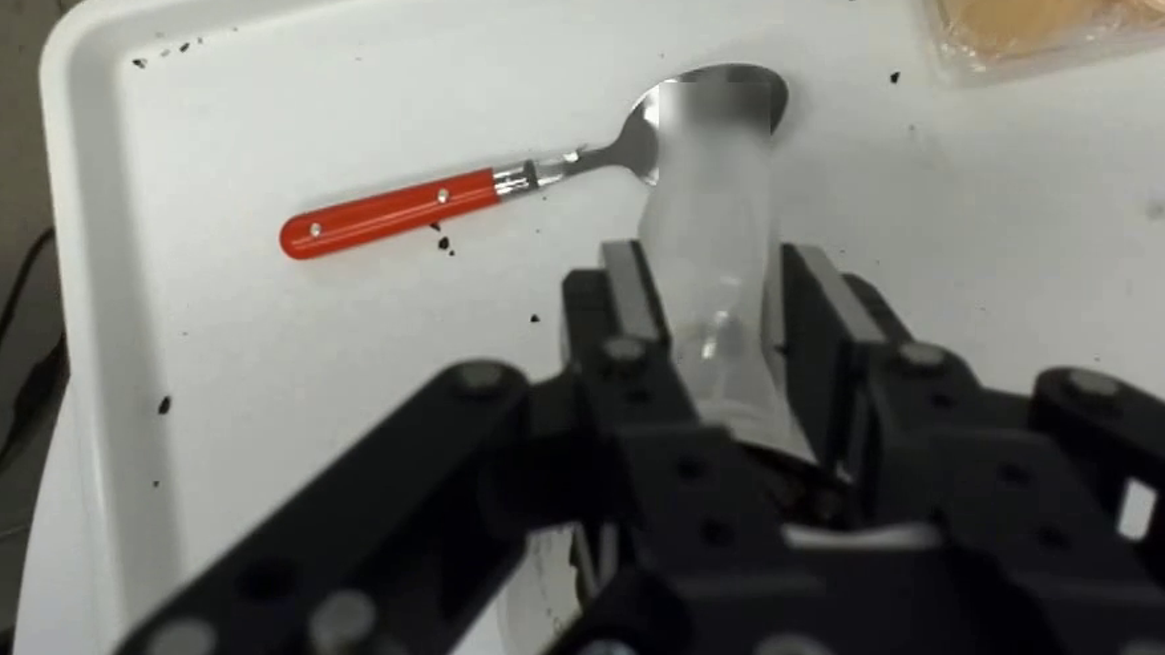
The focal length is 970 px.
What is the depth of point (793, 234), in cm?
34.7
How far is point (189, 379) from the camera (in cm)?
38.4
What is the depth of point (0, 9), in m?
1.368
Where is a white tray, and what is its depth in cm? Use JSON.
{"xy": [1068, 206], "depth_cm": 33.3}
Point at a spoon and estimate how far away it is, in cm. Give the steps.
Location: (331, 229)
Edges: (325, 254), (787, 85)
Apparent size = √((787 - 325)² + (254 - 85)²) = 492 px
Actual size ≈ 18.1 cm
Distance from the camera = focal length × actual size / apparent size = 970 × 18.1 / 492 = 35.7 cm
